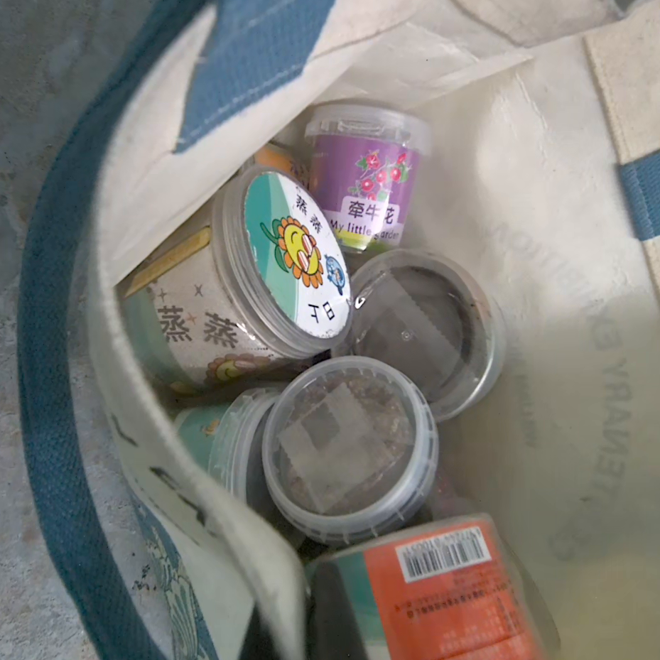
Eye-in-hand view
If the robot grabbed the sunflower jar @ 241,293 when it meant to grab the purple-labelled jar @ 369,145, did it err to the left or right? left
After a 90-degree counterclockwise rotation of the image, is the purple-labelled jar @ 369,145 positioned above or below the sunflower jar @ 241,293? above
